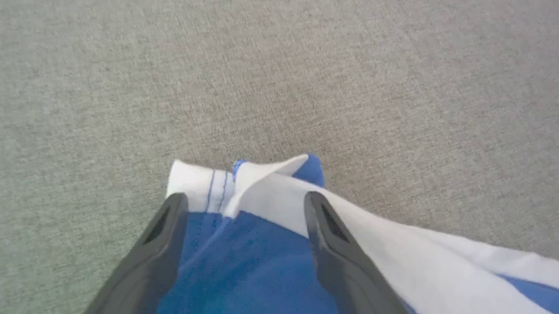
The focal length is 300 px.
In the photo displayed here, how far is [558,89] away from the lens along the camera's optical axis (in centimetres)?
19.6

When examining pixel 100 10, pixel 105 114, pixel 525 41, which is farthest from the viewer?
pixel 525 41

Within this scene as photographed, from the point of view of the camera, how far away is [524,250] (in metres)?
0.14

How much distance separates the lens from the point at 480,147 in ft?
0.53

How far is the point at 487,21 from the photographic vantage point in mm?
206

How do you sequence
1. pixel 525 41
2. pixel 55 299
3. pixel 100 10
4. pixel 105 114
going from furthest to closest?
pixel 525 41, pixel 100 10, pixel 105 114, pixel 55 299

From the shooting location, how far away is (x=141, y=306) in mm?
63

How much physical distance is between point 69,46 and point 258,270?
0.426 feet

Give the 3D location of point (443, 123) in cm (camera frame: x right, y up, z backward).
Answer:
(8.3, 1.7, -16.1)

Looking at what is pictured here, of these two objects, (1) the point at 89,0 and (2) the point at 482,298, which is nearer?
(2) the point at 482,298

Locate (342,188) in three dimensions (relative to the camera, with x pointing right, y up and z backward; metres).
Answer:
(0.027, -0.014, -0.134)

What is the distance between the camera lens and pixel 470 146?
160 mm

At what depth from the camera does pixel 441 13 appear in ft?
0.65

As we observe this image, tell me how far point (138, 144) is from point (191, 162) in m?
0.02

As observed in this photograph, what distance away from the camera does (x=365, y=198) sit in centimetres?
13.5

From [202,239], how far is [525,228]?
152 mm

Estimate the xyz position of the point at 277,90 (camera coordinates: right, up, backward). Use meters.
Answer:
(-0.001, 0.031, -0.145)

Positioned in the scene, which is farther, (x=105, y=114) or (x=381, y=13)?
(x=381, y=13)

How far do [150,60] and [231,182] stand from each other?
0.240 feet

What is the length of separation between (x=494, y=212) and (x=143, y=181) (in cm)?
15.9

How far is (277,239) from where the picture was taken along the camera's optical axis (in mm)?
112

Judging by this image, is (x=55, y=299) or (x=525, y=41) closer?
(x=55, y=299)

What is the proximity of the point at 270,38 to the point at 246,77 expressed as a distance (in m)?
0.03
